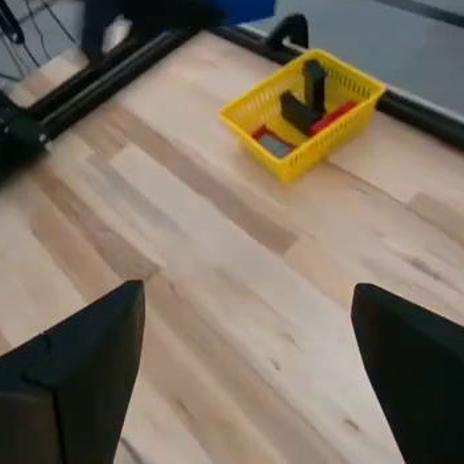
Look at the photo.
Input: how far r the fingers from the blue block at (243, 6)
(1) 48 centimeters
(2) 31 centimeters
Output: (2) 31 centimeters
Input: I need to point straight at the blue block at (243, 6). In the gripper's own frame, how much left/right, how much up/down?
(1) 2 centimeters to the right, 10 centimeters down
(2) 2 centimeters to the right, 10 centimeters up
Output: (2) 2 centimeters to the right, 10 centimeters up
